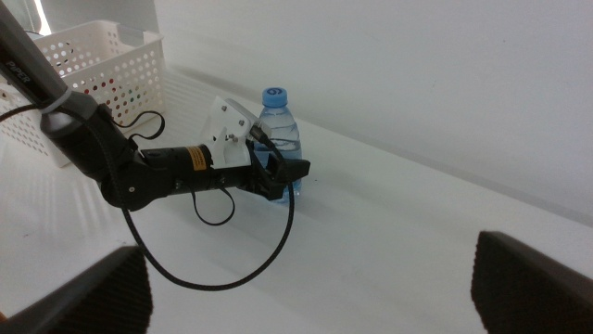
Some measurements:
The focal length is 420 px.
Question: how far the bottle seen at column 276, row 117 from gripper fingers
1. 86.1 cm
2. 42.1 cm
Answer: 2.

